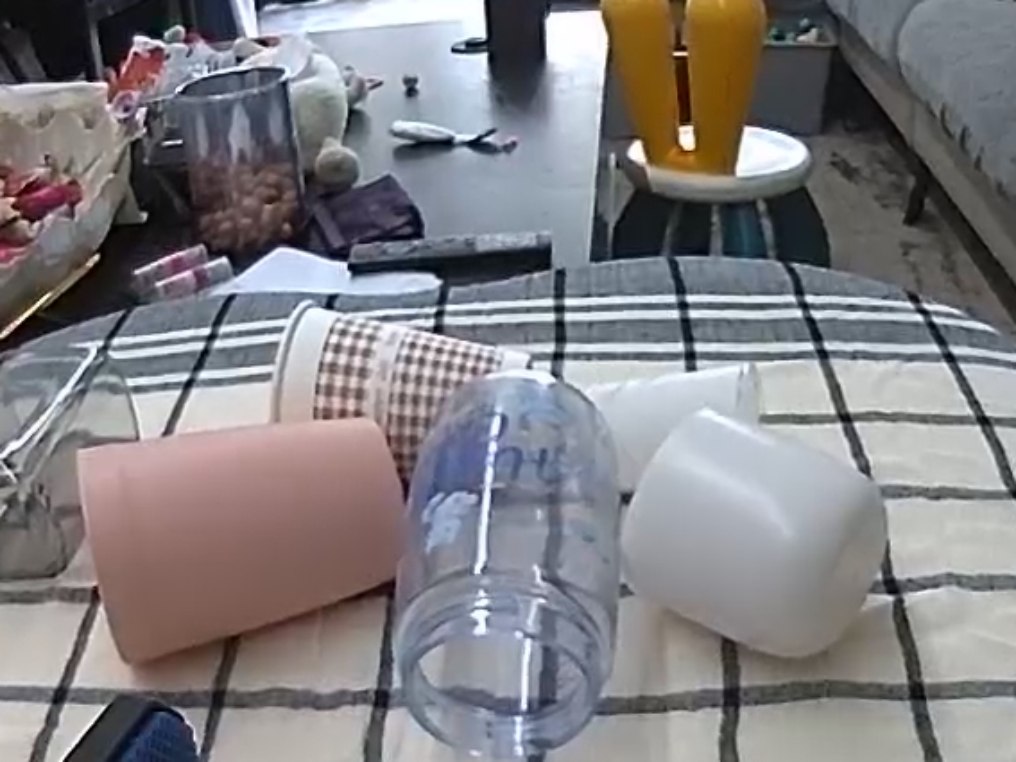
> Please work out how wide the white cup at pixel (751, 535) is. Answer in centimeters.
About 7.8 cm.
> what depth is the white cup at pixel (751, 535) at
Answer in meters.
About 0.327 m.
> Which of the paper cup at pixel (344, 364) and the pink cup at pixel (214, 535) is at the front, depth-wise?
The pink cup.
